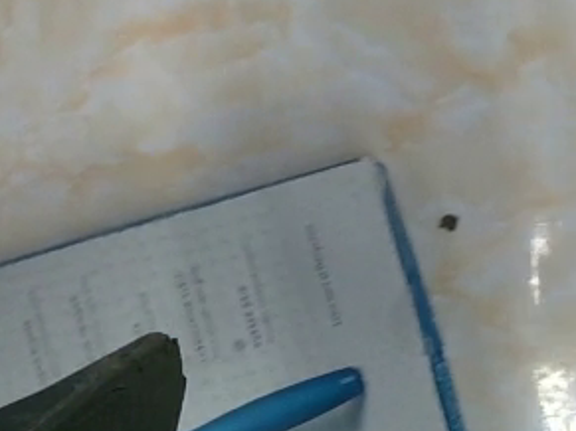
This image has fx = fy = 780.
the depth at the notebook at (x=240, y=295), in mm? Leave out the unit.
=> 265
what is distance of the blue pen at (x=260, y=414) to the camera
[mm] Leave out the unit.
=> 261
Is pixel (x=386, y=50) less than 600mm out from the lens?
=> Yes
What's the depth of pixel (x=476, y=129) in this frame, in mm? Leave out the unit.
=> 278
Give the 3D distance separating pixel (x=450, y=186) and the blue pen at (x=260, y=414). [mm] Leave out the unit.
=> 105
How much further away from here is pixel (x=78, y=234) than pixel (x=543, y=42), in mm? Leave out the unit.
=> 45
